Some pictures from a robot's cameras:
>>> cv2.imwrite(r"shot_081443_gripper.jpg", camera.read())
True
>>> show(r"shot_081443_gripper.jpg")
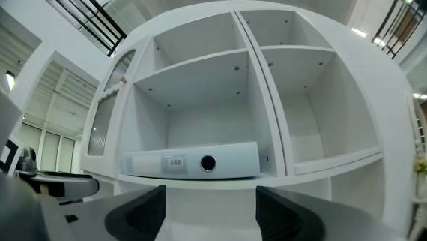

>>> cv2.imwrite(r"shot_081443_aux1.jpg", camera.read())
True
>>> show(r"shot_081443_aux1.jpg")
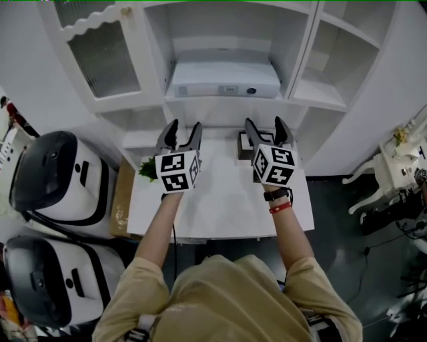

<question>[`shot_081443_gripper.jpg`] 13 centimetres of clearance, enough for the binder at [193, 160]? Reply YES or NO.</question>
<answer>YES</answer>
